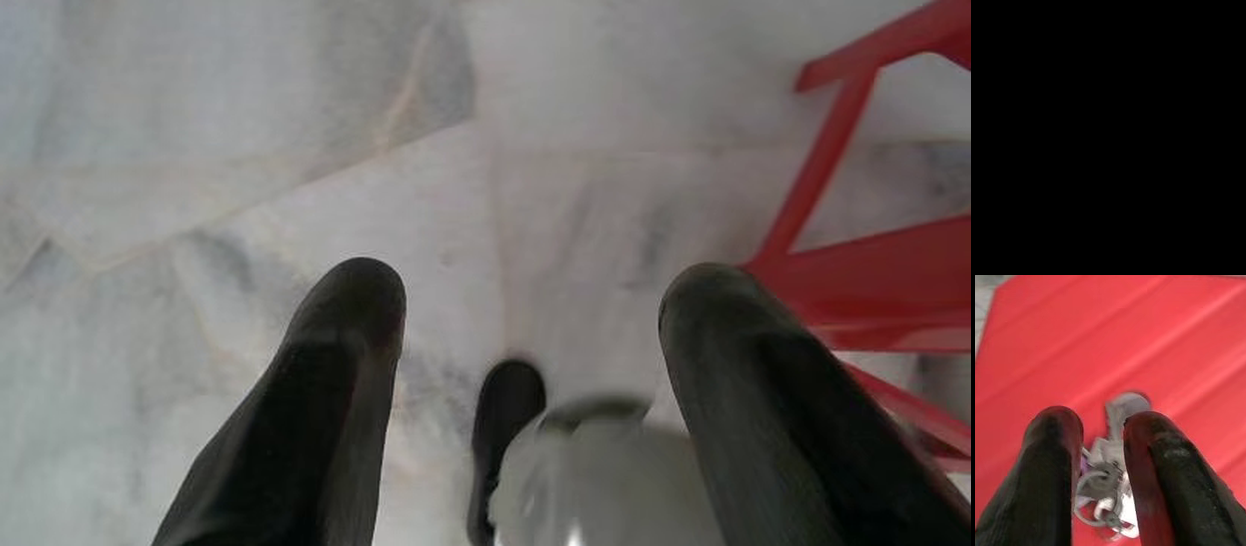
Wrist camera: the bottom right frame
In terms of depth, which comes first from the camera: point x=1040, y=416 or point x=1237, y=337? Point x=1040, y=416
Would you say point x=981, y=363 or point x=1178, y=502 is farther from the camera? Point x=981, y=363
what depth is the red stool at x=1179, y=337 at 0.276 m
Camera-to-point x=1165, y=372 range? 0.267 m
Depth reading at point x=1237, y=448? 0.249 m
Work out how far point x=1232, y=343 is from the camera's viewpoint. 0.273 m
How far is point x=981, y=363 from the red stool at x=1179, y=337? 0.157 m
